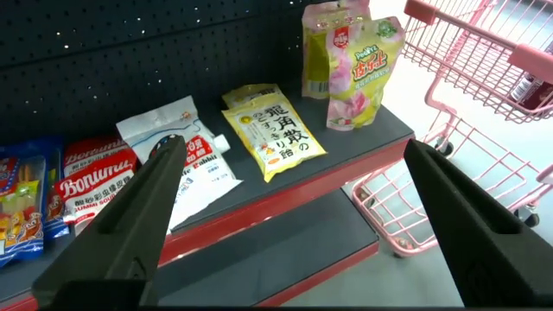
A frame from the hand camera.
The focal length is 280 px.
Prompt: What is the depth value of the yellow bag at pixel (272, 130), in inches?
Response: 21.6

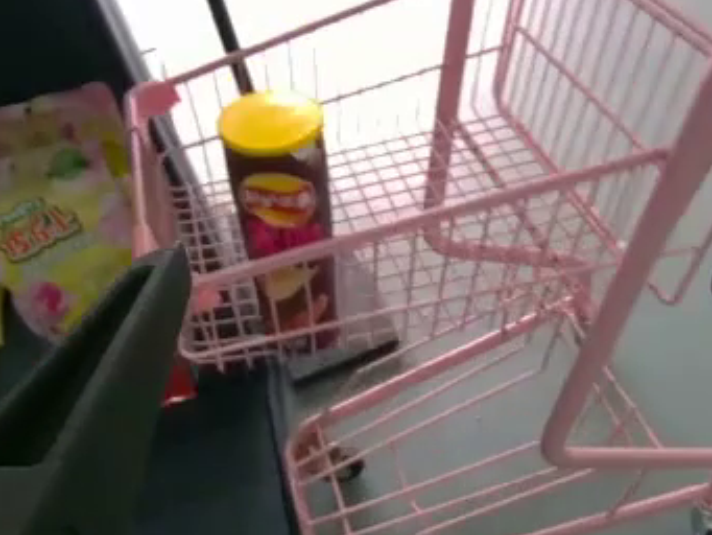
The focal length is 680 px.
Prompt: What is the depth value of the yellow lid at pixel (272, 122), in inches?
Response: 17.7

